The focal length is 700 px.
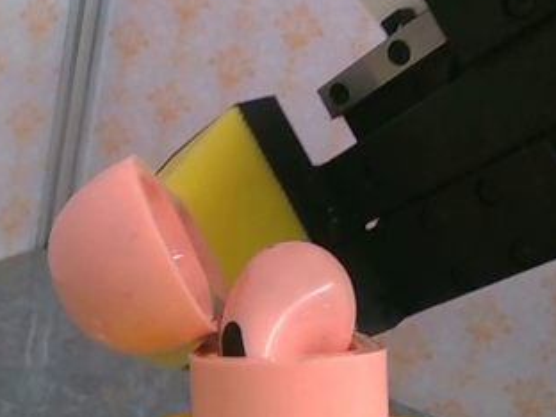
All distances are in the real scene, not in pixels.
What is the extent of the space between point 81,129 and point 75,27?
0.410ft

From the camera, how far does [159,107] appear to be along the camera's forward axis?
85.2 centimetres

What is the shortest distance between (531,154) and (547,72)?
0.017m

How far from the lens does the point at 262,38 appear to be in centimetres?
78.2

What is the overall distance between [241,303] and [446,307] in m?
0.711

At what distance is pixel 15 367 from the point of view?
63.5 centimetres

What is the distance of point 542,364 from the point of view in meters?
0.722

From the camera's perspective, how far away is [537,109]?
140 millimetres

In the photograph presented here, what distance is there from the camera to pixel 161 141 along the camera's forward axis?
0.859m

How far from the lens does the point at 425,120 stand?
156 mm

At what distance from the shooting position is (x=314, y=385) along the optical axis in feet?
0.213

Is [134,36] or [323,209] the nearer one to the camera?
[323,209]

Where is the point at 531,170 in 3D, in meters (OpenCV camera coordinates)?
(0.052, -0.008, 0.142)

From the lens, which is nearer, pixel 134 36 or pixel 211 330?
pixel 211 330

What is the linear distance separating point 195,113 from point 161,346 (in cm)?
77.1

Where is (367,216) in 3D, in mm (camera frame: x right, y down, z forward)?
(22, 2, 172)

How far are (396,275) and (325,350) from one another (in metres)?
0.099

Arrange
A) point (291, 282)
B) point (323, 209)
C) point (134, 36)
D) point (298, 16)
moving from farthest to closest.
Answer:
point (134, 36) > point (298, 16) > point (323, 209) > point (291, 282)

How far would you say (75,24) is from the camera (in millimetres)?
844

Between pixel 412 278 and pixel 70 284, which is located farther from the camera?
pixel 412 278

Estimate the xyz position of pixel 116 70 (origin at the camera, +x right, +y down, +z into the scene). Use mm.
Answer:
(-199, -171, 865)

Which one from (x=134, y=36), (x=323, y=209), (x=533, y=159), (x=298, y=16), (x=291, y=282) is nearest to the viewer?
(x=291, y=282)

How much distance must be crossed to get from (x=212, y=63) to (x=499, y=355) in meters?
0.454
